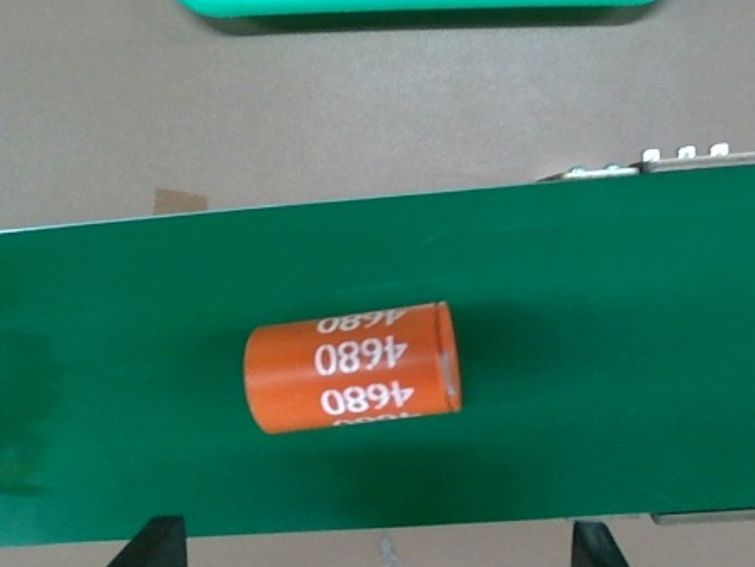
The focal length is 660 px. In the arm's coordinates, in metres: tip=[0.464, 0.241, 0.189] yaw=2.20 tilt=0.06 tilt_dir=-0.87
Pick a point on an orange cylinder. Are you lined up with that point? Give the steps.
Orange cylinder: pixel (374, 365)
Where the gripper would land: (427, 366)
Error right in the image ≈ -0.013 m
Error up in the image ≈ 0.026 m
Image right, in the arm's axes = (cos(yaw), sin(yaw)) = (cos(2.20), sin(2.20)) = (-0.589, 0.808)
Image up, in the arm's axes = (-sin(yaw), cos(yaw)) = (-0.808, -0.589)
Move = error right * image right + error up * image up = -0.013 * (-0.589, 0.808) + 0.026 * (-0.808, -0.589) = (-0.013, -0.026) m
New position = tip + move = (0.464, 0.241) + (-0.013, -0.026) = (0.451, 0.215) m
Distance to move = sqrt((-0.013)^2 + (-0.026)^2) = 0.029 m
Lined up (within 0.02 m)? 0.029 >= 0.02, so no
